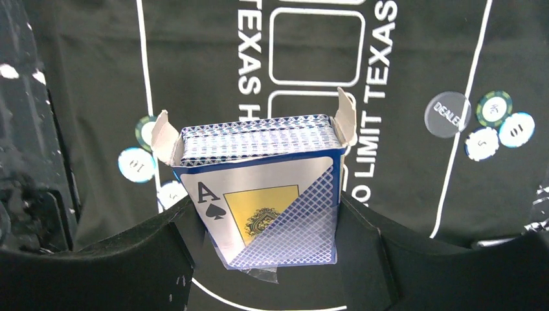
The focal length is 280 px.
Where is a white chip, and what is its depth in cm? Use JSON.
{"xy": [483, 142], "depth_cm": 32.3}
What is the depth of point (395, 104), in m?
0.306
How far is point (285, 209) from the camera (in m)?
0.123
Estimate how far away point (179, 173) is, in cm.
10.6
